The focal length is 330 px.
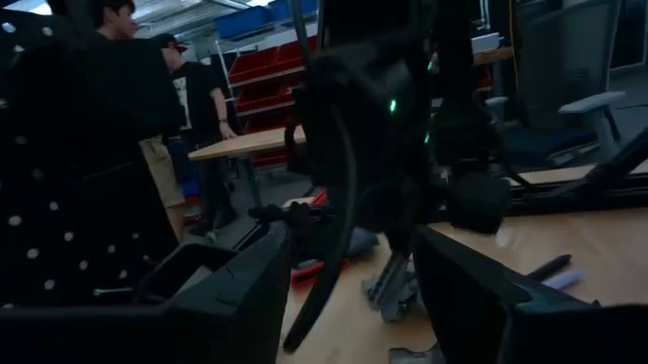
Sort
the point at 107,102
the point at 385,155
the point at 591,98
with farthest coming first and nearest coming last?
1. the point at 591,98
2. the point at 107,102
3. the point at 385,155

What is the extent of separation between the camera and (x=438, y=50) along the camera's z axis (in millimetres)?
440

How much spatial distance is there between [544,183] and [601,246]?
15.6cm

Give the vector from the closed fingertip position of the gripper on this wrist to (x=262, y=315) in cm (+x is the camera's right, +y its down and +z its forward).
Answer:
(-2.3, 0.8, -4.2)

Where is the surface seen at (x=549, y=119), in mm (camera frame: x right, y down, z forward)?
(1263, -371, 1838)

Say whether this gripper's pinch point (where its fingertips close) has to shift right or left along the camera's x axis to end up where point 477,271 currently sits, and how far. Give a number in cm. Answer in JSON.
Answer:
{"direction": "right", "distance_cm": 2.4}

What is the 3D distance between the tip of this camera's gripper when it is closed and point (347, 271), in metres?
0.340

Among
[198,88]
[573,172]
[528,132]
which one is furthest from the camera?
[198,88]

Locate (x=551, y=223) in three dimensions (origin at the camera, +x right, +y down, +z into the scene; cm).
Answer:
(30.0, 5.2, 43.3)

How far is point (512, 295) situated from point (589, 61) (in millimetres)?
2104

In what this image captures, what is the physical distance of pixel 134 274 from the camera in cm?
37.5

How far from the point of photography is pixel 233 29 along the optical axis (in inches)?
137.52

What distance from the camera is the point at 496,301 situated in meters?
0.064

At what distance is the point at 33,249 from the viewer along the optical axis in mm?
288

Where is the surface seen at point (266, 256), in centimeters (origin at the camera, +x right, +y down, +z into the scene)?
(-1.5, 1.8, 8.1)

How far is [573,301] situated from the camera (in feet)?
0.201

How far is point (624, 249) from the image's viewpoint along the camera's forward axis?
35.3 cm

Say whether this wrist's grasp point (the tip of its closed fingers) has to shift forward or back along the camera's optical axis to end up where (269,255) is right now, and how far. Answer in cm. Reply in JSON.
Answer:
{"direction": "back", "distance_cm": 2.8}

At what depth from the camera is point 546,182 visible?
50.6 cm

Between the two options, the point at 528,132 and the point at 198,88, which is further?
the point at 198,88

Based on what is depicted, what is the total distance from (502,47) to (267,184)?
7.539 ft

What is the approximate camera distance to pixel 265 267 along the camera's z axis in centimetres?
7.4

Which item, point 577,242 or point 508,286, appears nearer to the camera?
point 508,286

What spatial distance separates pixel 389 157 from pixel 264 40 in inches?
149.44

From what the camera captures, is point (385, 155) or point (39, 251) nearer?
point (385, 155)

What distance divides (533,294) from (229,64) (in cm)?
403.2

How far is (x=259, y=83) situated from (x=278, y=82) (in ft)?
0.688
